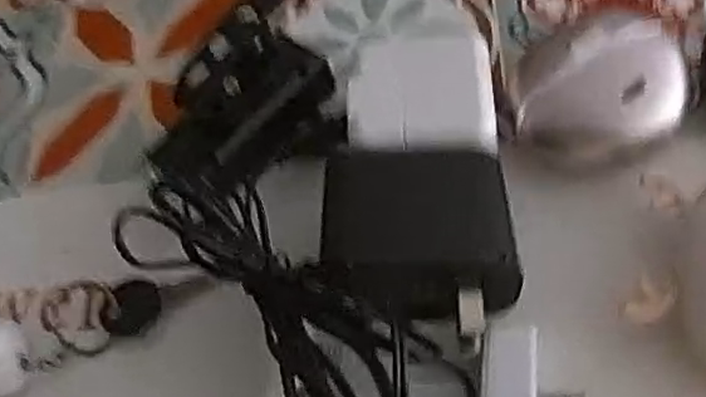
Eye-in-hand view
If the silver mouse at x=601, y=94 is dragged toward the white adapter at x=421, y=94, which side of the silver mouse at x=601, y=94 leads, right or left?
left
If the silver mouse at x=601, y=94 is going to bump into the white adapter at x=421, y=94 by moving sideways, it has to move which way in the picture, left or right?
left
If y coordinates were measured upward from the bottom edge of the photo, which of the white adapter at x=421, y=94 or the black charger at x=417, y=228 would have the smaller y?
the black charger
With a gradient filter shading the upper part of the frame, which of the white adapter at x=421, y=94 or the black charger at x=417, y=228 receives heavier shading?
the white adapter
